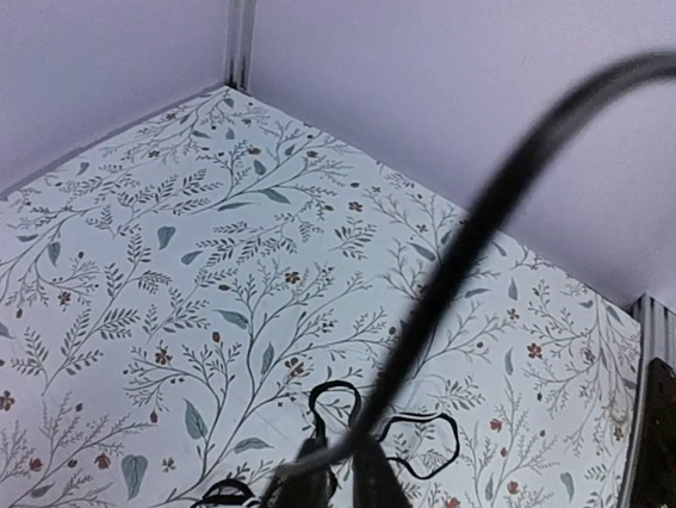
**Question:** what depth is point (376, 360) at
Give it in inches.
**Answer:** around 13.1 inches

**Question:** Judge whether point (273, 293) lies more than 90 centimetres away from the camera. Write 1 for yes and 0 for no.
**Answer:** 0

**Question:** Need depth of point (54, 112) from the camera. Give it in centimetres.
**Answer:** around 40.0 centimetres

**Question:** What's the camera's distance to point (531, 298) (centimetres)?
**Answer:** around 41.4 centimetres

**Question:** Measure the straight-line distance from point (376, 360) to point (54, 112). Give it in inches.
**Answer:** around 18.6 inches

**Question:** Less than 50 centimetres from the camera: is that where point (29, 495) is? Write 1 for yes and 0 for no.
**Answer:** 1

